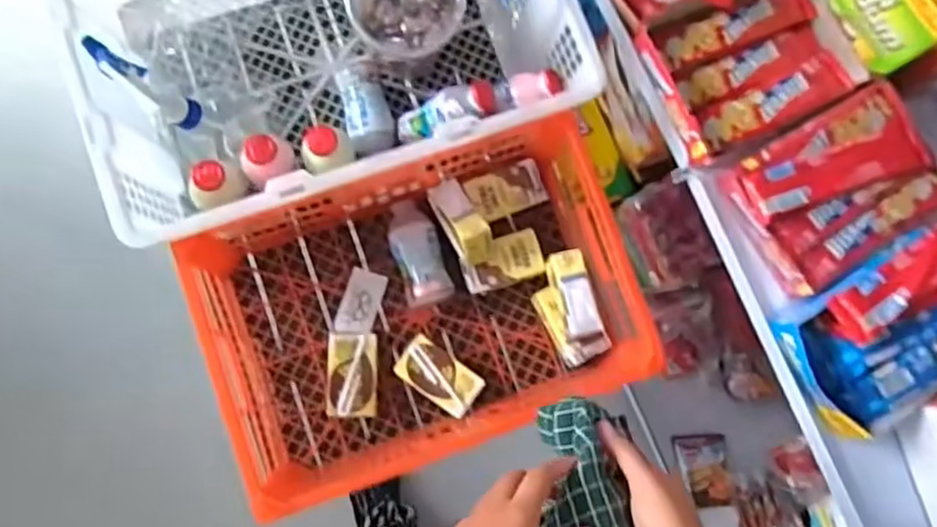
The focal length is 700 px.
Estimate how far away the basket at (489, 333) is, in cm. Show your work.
Edges: (210, 380), (624, 243)
True span ≈ 44.7 cm
Span in pixels = √((624 − 210)² + (380 − 243)²) = 436 px
Depth = focal length × true span / span in pixels = 700 × 44.7 / 436 = 71.8 cm
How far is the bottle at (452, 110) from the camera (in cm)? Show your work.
Edges: (397, 122), (495, 99)
True span ≈ 10.7 cm
Span in pixels = √((495 − 397)² + (122 − 99)²) = 101 px
Depth = focal length × true span / span in pixels = 700 × 10.7 / 101 = 74.2 cm
